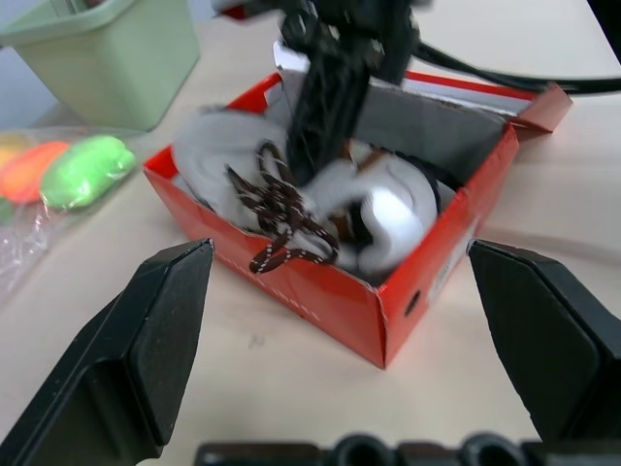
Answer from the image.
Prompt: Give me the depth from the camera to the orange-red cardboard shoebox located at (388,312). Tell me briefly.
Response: Approximately 17.4 centimeters.

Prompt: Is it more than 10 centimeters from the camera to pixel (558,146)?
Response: yes

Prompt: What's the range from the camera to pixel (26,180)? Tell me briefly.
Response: I'd estimate 39.4 centimeters.

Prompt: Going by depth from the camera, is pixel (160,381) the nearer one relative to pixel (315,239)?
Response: yes

